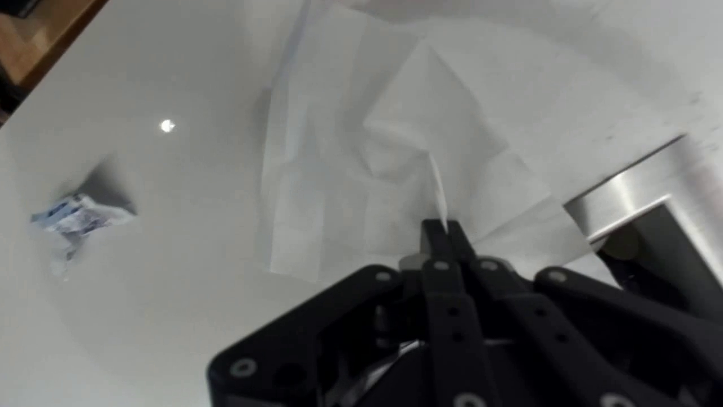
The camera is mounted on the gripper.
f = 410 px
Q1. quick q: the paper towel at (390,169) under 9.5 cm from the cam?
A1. no

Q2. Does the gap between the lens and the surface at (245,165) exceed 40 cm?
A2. no

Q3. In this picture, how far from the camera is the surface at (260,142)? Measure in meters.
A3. 0.198 m

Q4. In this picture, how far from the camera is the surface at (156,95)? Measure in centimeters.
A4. 21.0 cm

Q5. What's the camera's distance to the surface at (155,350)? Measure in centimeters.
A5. 23.4 cm

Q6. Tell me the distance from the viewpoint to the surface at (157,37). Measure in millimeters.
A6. 205 mm

